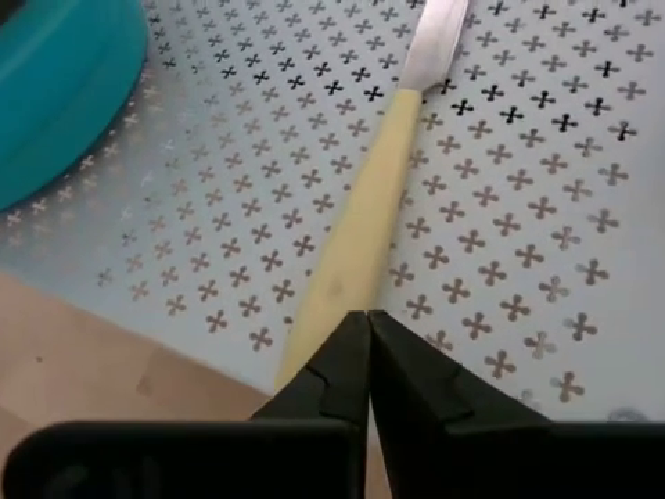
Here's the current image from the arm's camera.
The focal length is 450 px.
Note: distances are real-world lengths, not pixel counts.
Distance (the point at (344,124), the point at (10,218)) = 5 in.
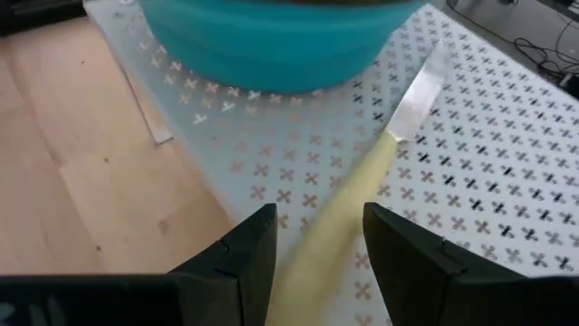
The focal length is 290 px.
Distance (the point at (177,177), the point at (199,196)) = 1 in.
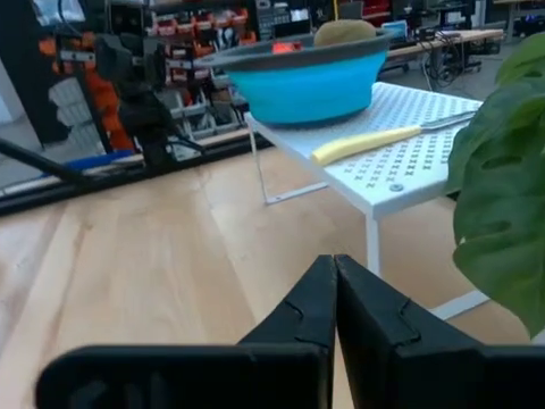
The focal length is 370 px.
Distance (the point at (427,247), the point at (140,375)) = 16 in.
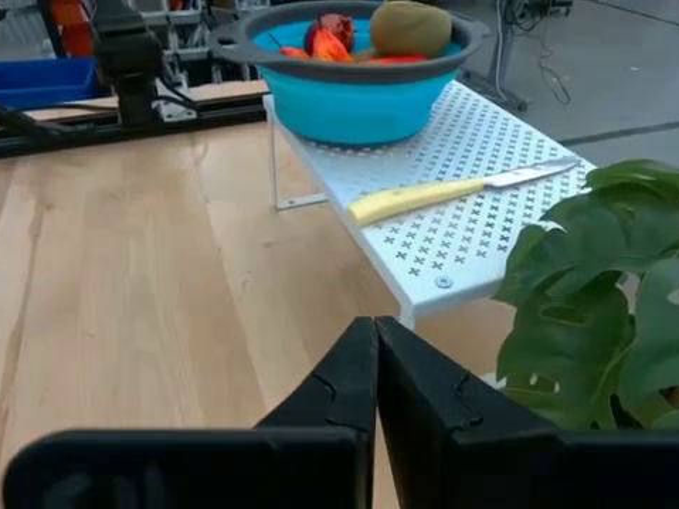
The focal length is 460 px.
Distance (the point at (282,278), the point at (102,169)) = 13 in.
